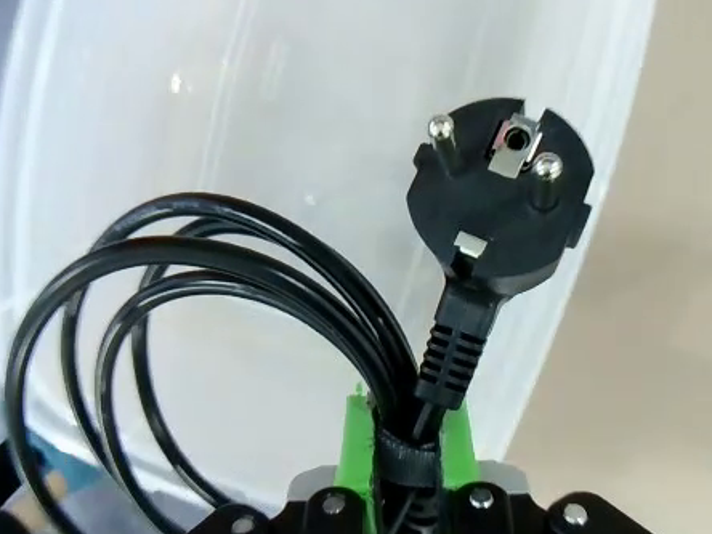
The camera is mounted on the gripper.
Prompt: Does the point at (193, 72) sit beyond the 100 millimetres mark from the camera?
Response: yes

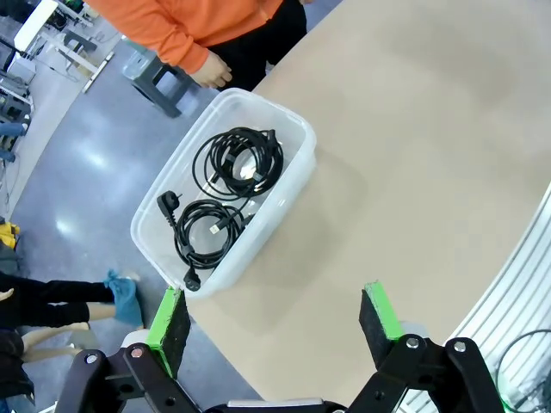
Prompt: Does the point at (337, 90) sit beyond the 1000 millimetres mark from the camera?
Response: no

